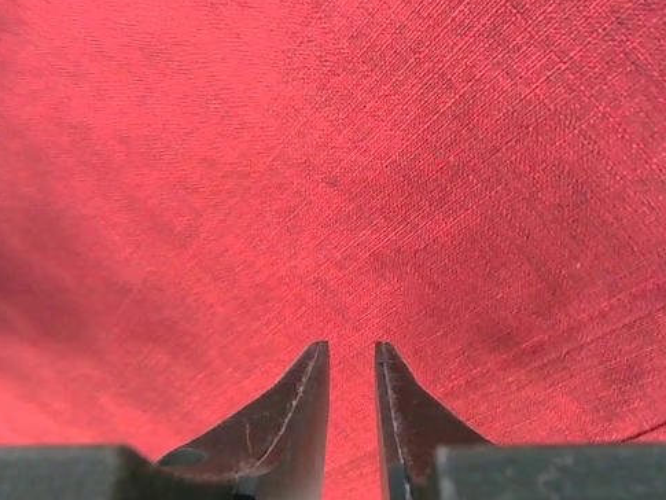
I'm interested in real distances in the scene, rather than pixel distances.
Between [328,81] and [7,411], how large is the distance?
31.2 centimetres

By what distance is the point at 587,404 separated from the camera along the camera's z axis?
0.159m

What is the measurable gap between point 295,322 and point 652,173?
12.4cm

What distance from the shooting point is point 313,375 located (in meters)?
0.116

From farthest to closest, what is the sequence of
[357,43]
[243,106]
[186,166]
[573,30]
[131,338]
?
[131,338]
[186,166]
[243,106]
[357,43]
[573,30]

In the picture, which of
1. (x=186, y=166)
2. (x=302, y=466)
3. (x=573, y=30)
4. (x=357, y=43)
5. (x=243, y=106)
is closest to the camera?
(x=302, y=466)

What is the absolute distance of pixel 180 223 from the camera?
199 mm

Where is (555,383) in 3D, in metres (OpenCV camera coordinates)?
(0.069, 0.042, 0.161)

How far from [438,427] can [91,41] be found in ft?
0.533

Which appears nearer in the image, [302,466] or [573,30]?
[302,466]

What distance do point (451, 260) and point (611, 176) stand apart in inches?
1.93

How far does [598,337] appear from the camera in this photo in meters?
0.148

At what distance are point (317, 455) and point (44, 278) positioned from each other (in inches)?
7.61

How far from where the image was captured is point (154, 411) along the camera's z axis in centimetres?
26.6

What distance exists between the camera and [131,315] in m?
0.237

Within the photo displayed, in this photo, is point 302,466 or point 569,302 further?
point 569,302

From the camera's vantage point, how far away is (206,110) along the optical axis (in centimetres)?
17.1

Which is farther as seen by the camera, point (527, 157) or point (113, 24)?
point (113, 24)

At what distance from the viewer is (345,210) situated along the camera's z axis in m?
0.165

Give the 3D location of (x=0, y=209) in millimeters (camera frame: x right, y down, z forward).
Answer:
(-142, -17, 242)

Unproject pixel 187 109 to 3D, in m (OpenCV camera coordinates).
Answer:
(-0.045, -0.044, 0.174)

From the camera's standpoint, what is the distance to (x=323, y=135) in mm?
157

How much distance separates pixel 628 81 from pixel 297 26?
83 mm
